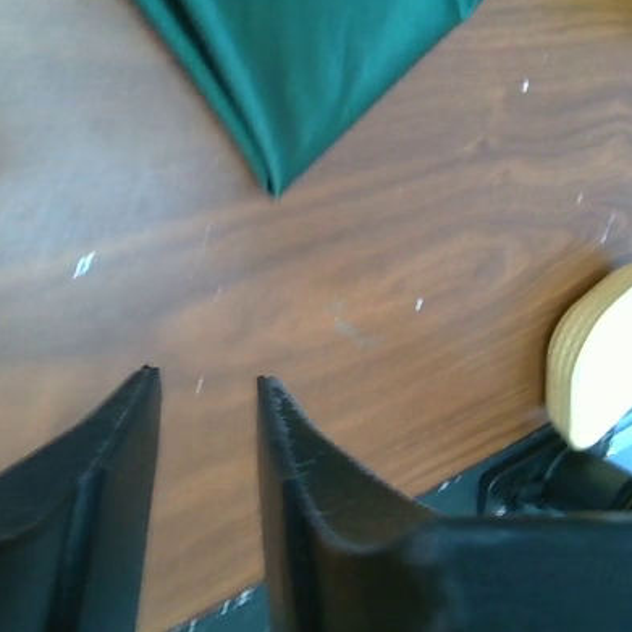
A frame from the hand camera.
Is the green cloth seen at (293, 0) right of the gripper or left of it?
right
How far past the fingertips, in the pointing direction, is the green cloth seen at (293, 0), in centimeters? A rough figure will do.
17
